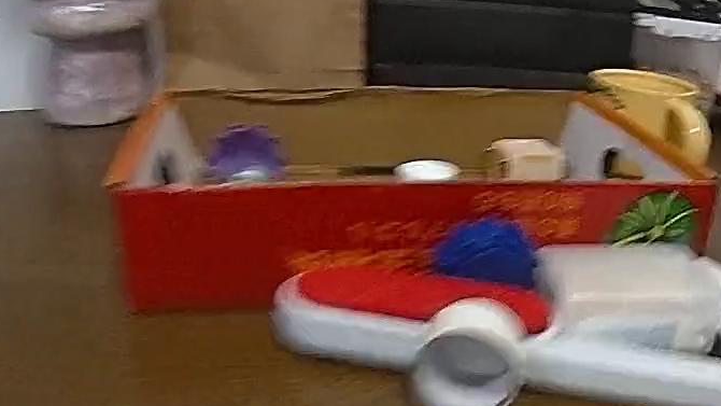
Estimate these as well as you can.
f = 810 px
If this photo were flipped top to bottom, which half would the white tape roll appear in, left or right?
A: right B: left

A

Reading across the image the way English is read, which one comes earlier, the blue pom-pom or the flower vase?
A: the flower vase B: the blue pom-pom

A

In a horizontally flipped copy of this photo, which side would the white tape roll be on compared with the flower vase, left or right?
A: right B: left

B

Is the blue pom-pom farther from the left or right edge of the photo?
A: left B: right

A

